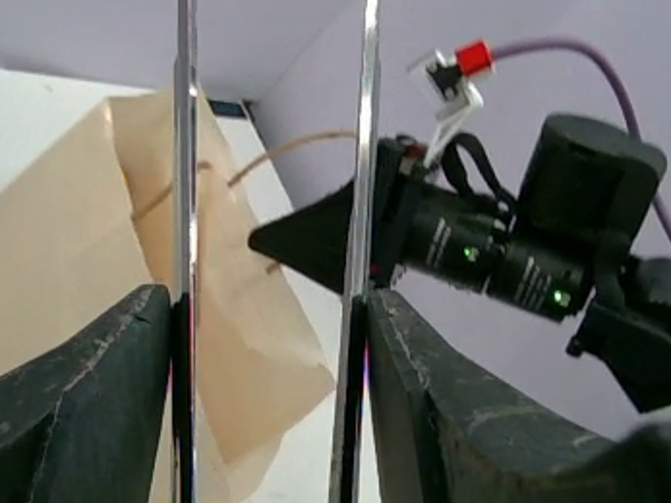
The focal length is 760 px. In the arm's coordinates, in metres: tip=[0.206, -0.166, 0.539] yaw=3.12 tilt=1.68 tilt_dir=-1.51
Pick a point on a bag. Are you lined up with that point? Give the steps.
Bag: pixel (74, 233)
Where the gripper would land if lowered straight down: below the picture
Gap right in the picture ≈ 0.025 m
Gap up in the picture ≈ 0.238 m
Picture right, in the arm's axes = (cos(yaw), sin(yaw)) = (cos(3.12), sin(3.12)) = (-1.000, 0.022)
Picture up, in the arm's axes = (-sin(yaw), cos(yaw)) = (-0.022, -1.000)
Move = gap right × picture right + gap up × picture up = 0.025 × (-1.000, 0.022) + 0.238 × (-0.022, -1.000) = (-0.030, -0.237) m
Goal = tip + move = (0.206, -0.166) + (-0.030, -0.237) = (0.176, -0.403) m
Length of the move = √((-0.030)² + (-0.237)²) = 0.239 m
Lined up (within 0.02 m)? 0.239 ≥ 0.02, so no
